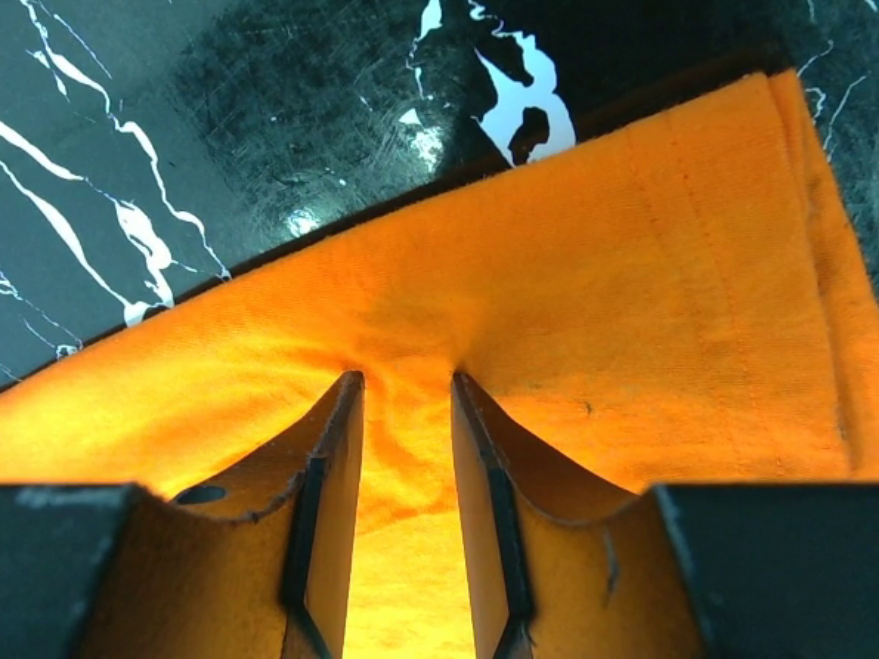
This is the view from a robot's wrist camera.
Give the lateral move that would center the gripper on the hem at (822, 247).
It comes to 7.6 centimeters to the right.
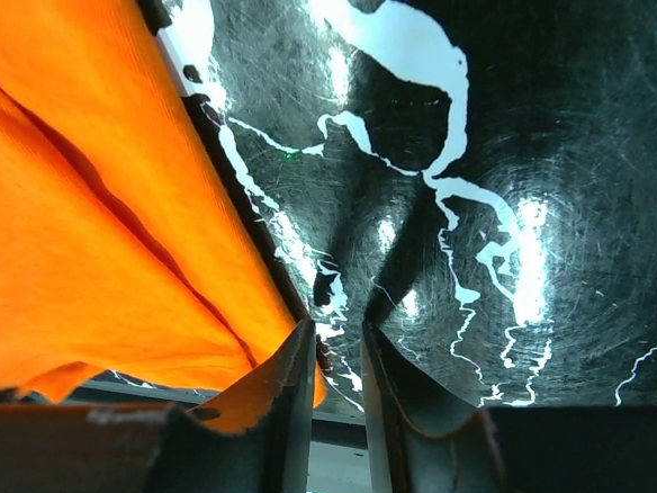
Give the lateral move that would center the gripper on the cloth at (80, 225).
It comes to 7.4 centimeters to the left.
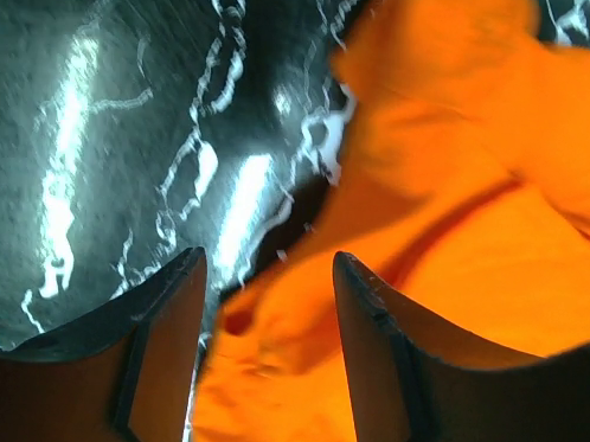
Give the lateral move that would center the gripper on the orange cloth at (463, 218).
It comes to 9.7 centimeters to the right.
